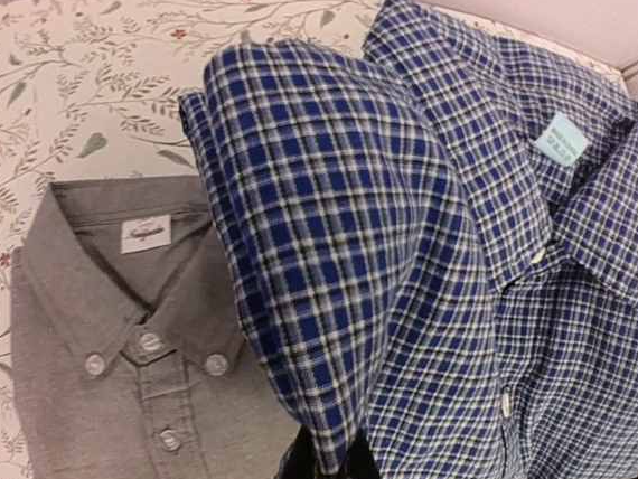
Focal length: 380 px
Input: farther from camera: point column 111, row 245 than point column 425, row 149?
Output: yes
Input: Could you estimate how far point column 76, row 330 is from the camera? No need to be exact. Reply in plain English.
Output: Point column 76, row 330 appears at a camera distance of 19 centimetres.
Input: Can you tell me which is farther away, point column 271, row 178 or point column 83, row 232? Reply in plain English.
Output: Comparing point column 83, row 232 and point column 271, row 178, the more distant object is point column 83, row 232.
Input: How far back from the lens is point column 138, row 33? No need to be exact. Reply in plain English.
Output: In camera coordinates, point column 138, row 33 has a depth of 32 centimetres.
Input: Range to point column 217, row 11? No need to be exact. Reply in plain English.
Output: In this image, the depth of point column 217, row 11 is roughly 35 centimetres.
